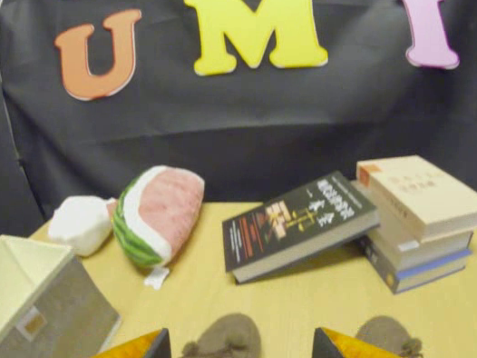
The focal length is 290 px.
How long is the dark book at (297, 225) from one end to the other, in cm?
25.8 centimetres.
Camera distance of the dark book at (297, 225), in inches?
18.4 inches.
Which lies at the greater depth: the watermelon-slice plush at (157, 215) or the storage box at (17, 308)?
The watermelon-slice plush.
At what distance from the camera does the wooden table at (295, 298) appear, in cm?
41.8 centimetres.
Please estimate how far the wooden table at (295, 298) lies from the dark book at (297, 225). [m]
0.133 metres.
